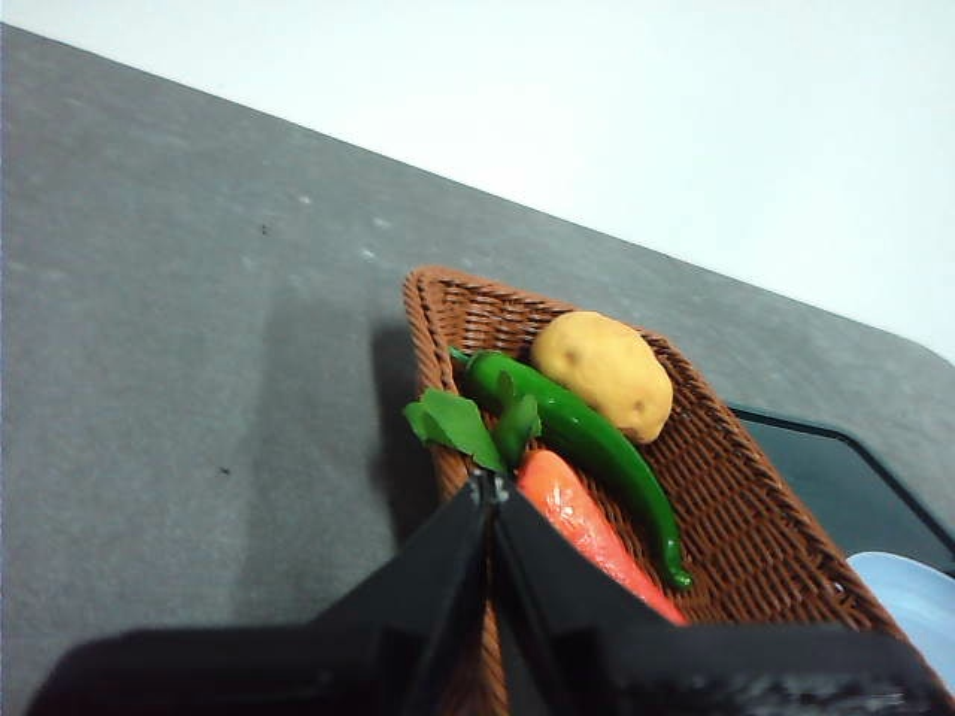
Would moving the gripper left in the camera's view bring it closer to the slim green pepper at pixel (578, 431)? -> No.
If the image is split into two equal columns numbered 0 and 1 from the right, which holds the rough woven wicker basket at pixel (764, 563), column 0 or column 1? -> Column 0.
